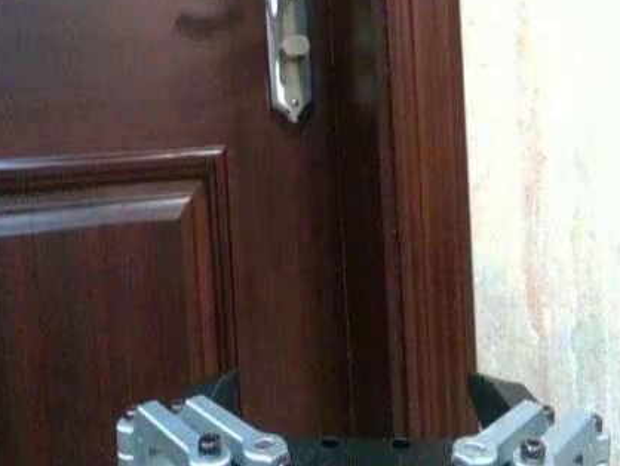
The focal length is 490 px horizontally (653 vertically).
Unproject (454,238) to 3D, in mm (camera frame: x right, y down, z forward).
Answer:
(124, 3, 412)

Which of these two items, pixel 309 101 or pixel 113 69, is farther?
pixel 309 101

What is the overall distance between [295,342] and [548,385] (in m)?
0.25

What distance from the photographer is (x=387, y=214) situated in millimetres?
421

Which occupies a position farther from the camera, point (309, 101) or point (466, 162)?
point (309, 101)

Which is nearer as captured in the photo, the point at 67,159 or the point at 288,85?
the point at 67,159

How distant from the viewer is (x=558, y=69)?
0.47 m

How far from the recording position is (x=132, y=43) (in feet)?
1.46

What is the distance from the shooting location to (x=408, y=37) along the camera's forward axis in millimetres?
404

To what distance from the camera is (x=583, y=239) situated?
1.583ft

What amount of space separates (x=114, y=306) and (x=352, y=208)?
0.23 meters

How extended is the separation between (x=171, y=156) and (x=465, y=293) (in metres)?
0.28

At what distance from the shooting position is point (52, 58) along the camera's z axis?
1.402 ft

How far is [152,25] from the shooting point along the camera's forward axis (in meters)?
0.45

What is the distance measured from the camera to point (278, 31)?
471mm

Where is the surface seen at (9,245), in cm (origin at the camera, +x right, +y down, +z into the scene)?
(-25.8, 0.8, 42.5)

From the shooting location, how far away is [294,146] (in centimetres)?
48.4

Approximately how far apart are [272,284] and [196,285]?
0.07 meters

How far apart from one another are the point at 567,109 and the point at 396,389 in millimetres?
270

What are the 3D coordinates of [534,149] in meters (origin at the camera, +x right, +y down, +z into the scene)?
(0.218, -0.061, 0.461)

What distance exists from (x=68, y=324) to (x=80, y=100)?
5.89 inches
